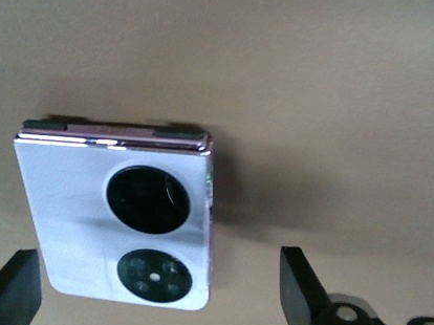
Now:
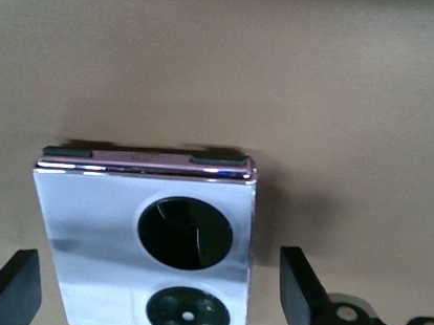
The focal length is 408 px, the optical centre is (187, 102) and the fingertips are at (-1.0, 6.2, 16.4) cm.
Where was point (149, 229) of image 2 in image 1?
[116, 195]
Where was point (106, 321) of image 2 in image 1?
[83, 281]
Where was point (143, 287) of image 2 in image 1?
[114, 250]
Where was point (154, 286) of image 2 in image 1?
[124, 249]
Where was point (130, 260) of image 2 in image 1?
[101, 224]
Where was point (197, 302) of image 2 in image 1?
[162, 264]
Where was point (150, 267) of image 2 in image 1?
[119, 231]
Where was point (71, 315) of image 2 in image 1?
[52, 274]
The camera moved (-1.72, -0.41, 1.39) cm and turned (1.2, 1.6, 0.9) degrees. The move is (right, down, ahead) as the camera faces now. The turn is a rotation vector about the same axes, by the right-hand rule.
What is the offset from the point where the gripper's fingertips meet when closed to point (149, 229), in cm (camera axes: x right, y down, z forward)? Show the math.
Same point in image 1: (116, 195)
Lens distortion: small
Without the rotation = (116, 195) rotated by (-1.2, -1.6, -0.9) degrees = (105, 206)
Shift in x = 105 - 149 = -44 px
Pixels from centre = 105 - 187 = -82 px
Depth = (focal length · move right - pixels from centre · move ahead) / shift = (408 · (-1.72) - (-82) · 1.39) / (-44) = (-701.76 - (-113.98)) / (-44) = -587.78 / (-44) = 13.4 cm
Right of the camera = (x - centre x) · depth / focal length = (149 - 187) · 13.4 / 408 = -1.2 cm
Down from the camera = (y - centre y) · depth / focal length = (229 - 102) · 13.4 / 408 = 4.2 cm
From the fingertips = (right, down, depth) - fingertips = (-1.2, 4.2, 13.4) - (-1.0, 6.2, 16.4) = (-0.2, -2.0, -3.0) cm
Between the fingers? no
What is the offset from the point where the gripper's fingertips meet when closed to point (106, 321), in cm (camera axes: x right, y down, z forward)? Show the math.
Same point in image 1: (83, 281)
Lens distortion: small
Without the rotation = (83, 281) rotated by (-1.2, -1.6, -0.9) degrees = (73, 294)
Shift in x = 73 - 106 = -33 px
Pixels from centre = 73 - 187 = -114 px
Depth = (focal length · move right - pixels from centre · move ahead) / shift = (408 · (-1.72) - (-114) · 1.39) / (-33) = (-701.76 - (-158.46)) / (-33) = -543.3 / (-33) = 16.5 cm
Right of the camera = (x - centre x) · depth / focal length = (106 - 187) · 16.5 / 408 = -3.3 cm
Down from the camera = (y - centre y) · depth / focal length = (321 - 102) · 16.5 / 408 = 8.9 cm
From the fingertips = (right, down, depth) - fingertips = (-3.3, 8.9, 16.5) - (-1.0, 6.2, 16.4) = (-2.3, 2.7, 0.1) cm
Between the fingers? no
